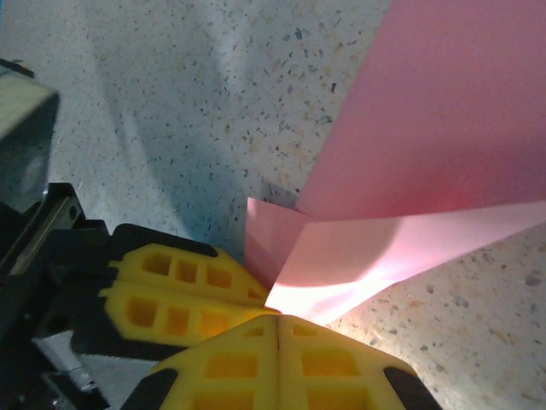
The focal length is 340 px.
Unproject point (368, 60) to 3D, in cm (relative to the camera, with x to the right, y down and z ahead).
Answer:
(3.2, -5.1, 11.4)

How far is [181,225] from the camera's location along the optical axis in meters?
0.182

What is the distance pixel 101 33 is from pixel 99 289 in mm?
226

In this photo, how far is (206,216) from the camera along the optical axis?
0.552ft

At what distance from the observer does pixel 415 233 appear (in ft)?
0.324

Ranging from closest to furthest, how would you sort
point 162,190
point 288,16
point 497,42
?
point 497,42 < point 288,16 < point 162,190

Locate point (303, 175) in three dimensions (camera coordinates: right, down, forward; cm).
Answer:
(1.1, -1.3, 13.1)

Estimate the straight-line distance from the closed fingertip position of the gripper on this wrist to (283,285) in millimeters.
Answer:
34

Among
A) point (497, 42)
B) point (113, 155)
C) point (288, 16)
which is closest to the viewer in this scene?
point (497, 42)

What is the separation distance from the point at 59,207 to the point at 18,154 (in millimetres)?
71

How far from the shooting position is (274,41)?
141 mm

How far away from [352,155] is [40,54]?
1.226 feet

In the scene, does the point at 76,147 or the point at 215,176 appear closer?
the point at 215,176

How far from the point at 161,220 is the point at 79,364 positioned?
102 millimetres

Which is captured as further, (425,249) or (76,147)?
(76,147)

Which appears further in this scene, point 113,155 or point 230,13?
point 113,155

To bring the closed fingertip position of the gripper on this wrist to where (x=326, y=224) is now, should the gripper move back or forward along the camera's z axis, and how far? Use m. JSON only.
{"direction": "forward", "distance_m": 0.027}

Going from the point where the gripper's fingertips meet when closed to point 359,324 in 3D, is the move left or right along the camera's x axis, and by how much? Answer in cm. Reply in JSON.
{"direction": "right", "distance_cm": 2.8}

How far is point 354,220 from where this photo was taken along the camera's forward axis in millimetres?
113

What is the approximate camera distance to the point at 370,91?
11.4 cm

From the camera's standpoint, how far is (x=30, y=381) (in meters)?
0.096

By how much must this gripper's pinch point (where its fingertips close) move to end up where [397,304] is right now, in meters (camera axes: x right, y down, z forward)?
(0.038, -0.004, 0.015)

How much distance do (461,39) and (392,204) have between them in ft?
0.169

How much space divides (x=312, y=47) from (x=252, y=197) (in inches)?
2.59

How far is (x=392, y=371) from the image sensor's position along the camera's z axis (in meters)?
0.062

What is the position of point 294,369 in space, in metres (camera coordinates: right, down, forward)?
(0.004, 0.031, 0.064)

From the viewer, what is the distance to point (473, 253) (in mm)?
94
